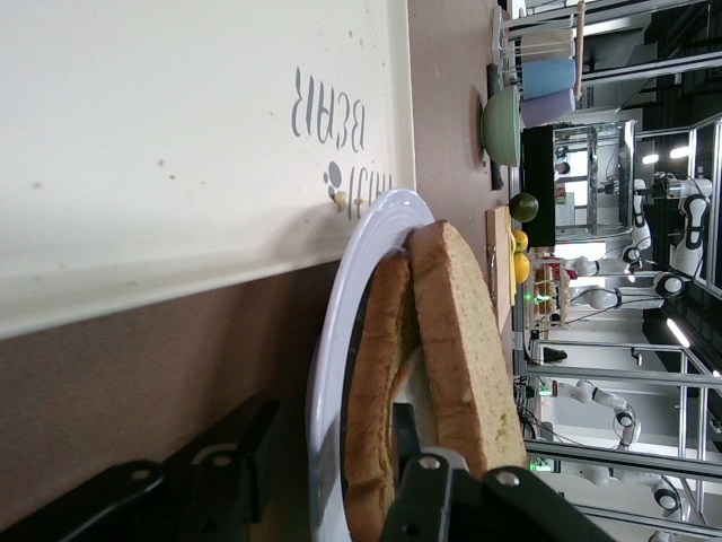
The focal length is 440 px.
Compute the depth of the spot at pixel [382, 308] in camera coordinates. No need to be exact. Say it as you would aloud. Twenty-two centimetres
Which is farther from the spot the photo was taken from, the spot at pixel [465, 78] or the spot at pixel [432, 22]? The spot at pixel [465, 78]
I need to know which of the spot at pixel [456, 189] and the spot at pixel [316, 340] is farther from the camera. The spot at pixel [456, 189]
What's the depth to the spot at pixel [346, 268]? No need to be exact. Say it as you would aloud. Fifteen centimetres
